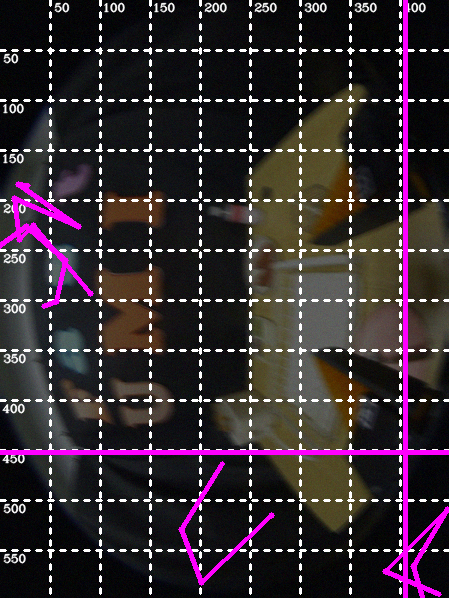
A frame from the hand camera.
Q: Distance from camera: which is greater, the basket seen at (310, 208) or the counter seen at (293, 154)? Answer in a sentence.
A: The counter is further.
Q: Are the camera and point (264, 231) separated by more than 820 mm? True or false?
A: false
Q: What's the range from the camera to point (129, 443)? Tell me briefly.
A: Looks like 691 mm.
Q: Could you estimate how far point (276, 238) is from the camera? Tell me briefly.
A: Looks like 552 mm.
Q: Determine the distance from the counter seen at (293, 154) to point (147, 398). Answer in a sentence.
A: They're about 1039 mm apart.
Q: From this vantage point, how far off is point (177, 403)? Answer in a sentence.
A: I'd estimate 777 mm.
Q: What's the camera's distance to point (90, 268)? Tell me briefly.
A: Looks like 622 mm.
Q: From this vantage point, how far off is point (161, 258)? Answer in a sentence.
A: It's about 708 mm away.
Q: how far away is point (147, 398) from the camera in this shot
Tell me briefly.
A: Looks like 734 mm.
